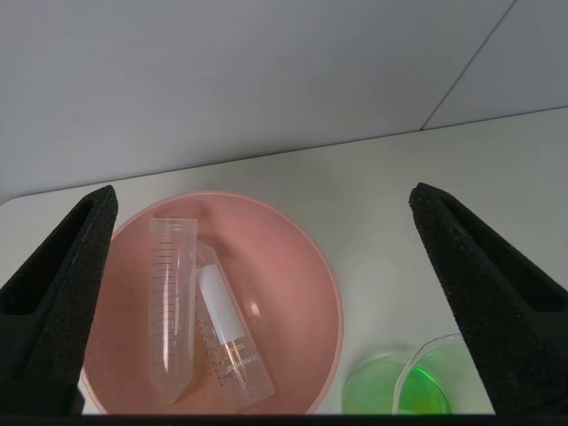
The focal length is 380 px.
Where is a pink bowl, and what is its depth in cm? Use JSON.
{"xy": [277, 273], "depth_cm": 26.2}
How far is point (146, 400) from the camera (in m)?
0.230
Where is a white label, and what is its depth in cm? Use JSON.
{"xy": [220, 306], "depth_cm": 25.8}
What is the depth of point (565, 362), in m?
0.063
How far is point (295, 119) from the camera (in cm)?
30.5
